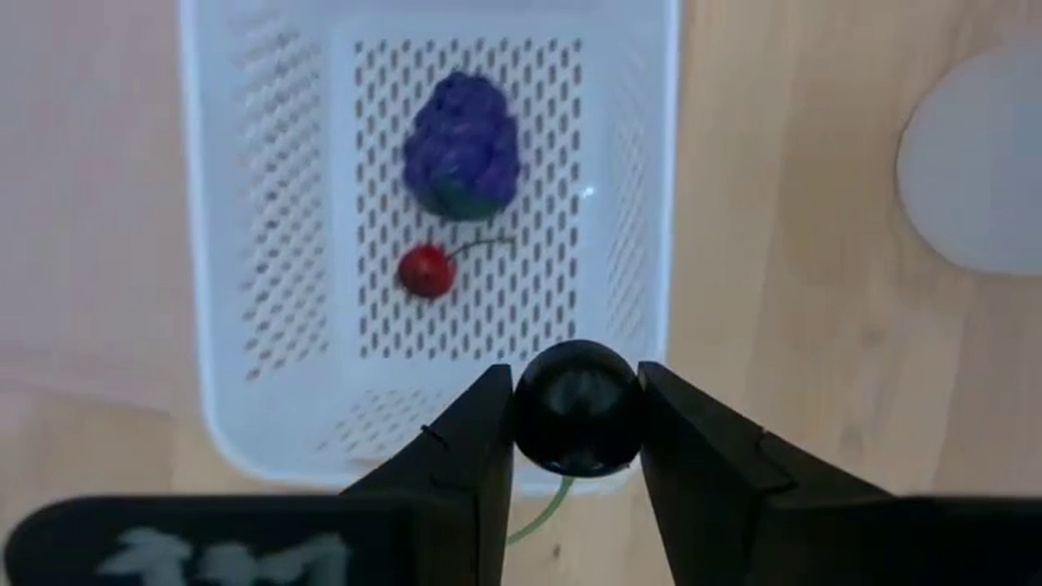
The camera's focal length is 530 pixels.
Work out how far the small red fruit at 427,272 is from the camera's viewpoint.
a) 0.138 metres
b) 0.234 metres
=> b
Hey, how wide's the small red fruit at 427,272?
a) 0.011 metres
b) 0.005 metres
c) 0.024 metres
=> c
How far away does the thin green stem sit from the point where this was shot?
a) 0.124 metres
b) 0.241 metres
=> b
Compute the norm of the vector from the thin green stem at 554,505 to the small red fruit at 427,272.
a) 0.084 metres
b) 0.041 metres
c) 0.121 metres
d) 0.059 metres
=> c
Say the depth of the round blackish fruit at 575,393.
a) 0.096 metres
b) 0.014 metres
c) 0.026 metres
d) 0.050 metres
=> a
